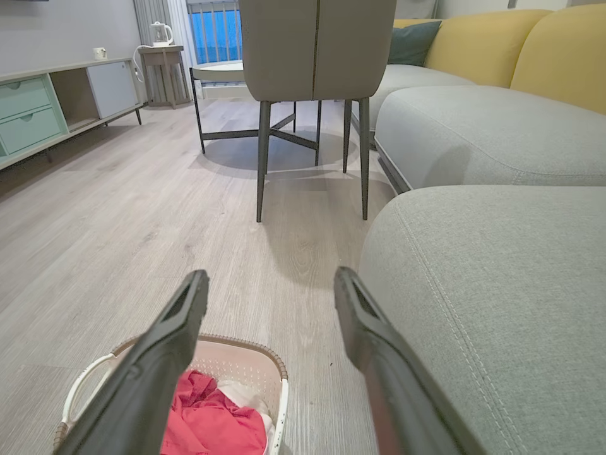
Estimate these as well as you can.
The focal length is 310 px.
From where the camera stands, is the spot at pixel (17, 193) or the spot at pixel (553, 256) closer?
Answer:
spot at pixel (553, 256)
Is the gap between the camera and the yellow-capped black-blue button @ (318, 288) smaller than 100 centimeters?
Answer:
not in view
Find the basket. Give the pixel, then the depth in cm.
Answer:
(243, 360), 51 centimeters
